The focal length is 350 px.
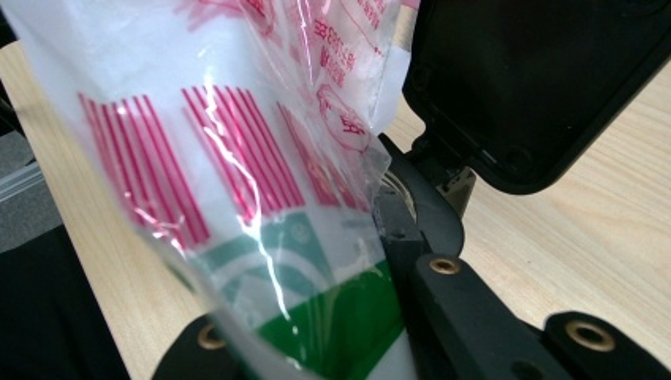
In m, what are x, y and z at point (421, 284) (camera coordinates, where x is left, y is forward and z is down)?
(-0.017, 0.068, 0.019)

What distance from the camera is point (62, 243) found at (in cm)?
32.0

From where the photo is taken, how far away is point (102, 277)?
20.9 cm

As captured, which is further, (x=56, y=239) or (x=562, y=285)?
(x=56, y=239)

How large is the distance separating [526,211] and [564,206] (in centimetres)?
2.3

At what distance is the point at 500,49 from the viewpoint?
0.098 metres

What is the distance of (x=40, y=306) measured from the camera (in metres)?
0.281

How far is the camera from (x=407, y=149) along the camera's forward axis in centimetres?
24.4

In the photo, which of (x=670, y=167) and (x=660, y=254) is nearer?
(x=660, y=254)

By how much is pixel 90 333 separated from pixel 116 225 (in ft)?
0.378

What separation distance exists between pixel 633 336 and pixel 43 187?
136.3cm

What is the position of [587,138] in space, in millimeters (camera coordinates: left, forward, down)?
(-63, 84, -13)

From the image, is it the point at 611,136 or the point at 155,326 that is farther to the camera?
the point at 611,136

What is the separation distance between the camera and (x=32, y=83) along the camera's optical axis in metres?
0.332

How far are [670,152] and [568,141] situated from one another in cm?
20.9

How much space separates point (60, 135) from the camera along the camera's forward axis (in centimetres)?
28.6

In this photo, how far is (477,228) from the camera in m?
0.204
